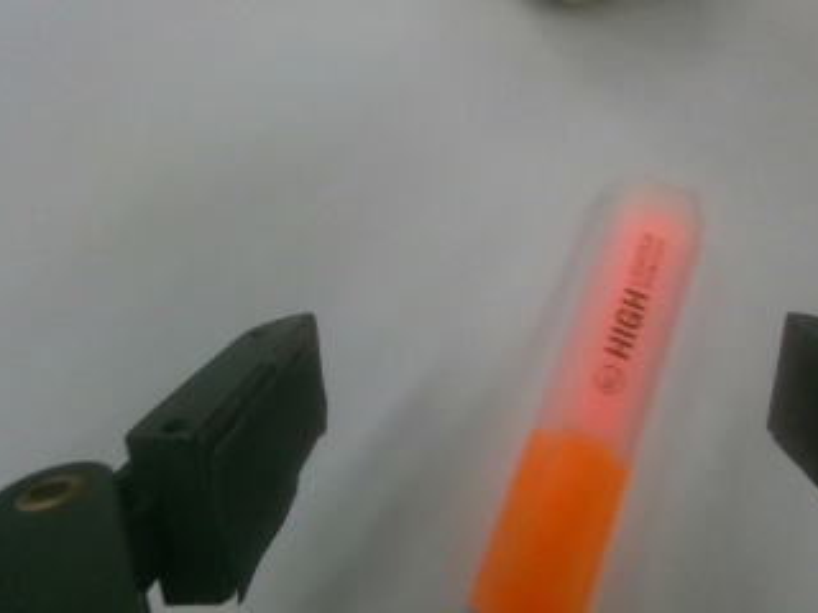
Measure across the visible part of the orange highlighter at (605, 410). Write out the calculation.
True size: about 2.4 cm
Opposite edges: (549, 390), (641, 423)
Size in pixels = sqrt((641 - 549)^2 + (423 - 390)^2) = 98 px
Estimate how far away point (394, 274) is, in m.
0.15
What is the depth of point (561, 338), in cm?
15.2
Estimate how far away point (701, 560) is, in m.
0.13
